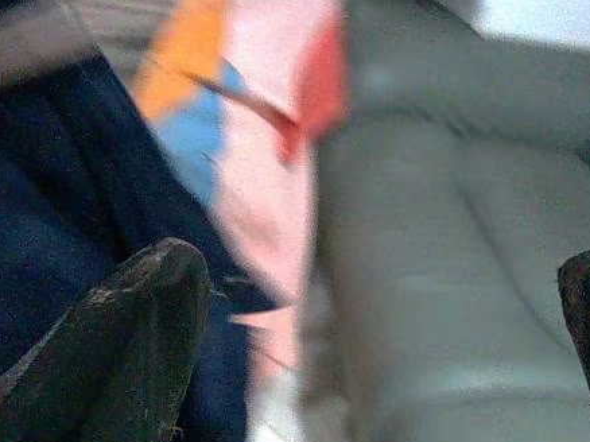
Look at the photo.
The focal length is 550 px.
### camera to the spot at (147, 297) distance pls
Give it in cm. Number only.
7.7

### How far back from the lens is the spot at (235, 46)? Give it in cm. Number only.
50.8

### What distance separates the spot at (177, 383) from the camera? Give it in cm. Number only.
9.0

